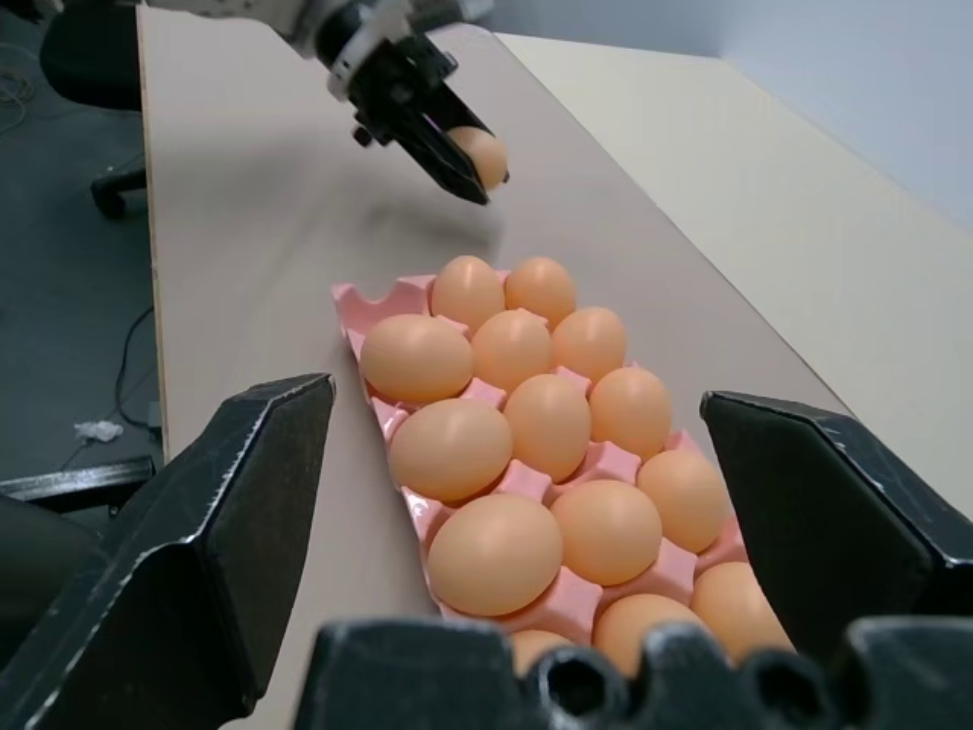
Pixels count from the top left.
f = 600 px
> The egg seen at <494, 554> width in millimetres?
45 mm
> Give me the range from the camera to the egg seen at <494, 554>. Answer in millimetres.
195 mm
